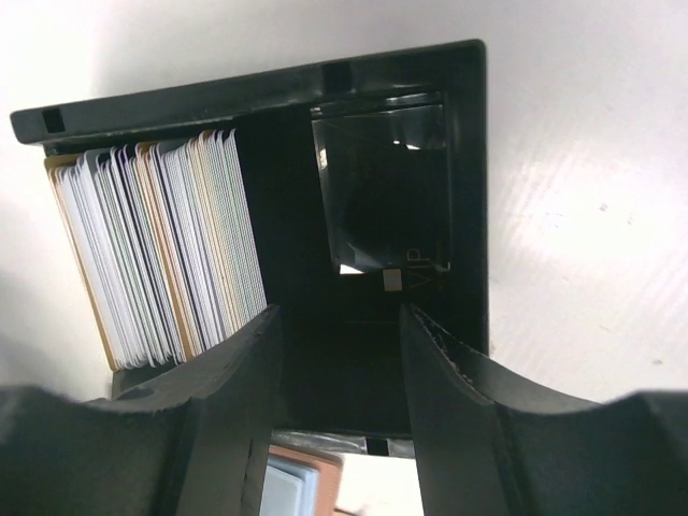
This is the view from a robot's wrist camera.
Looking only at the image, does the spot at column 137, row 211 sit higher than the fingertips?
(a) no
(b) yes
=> (b) yes
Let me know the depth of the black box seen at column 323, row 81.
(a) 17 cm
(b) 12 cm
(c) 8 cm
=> (b) 12 cm
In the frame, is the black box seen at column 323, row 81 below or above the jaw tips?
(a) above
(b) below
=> (a) above
